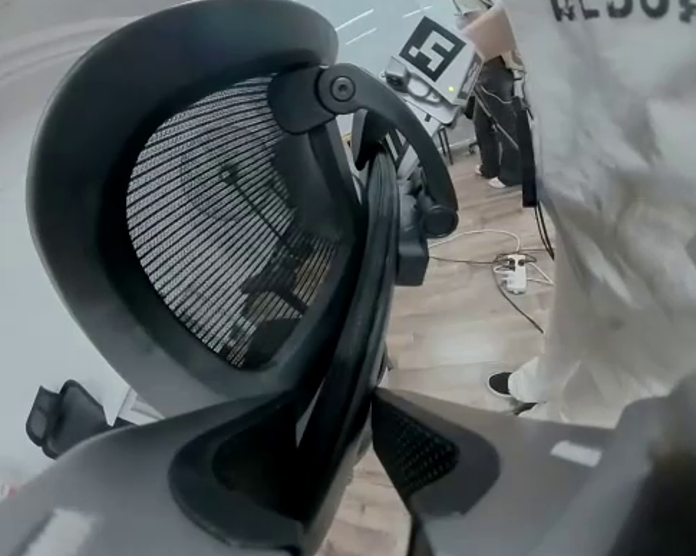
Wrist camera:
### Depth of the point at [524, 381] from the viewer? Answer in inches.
27.9 in.

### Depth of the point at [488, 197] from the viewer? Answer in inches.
59.0 in.

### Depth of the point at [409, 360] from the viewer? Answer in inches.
39.1 in.

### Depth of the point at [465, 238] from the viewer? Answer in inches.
52.3 in.

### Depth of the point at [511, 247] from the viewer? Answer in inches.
44.7 in.

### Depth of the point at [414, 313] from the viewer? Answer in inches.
45.5 in.

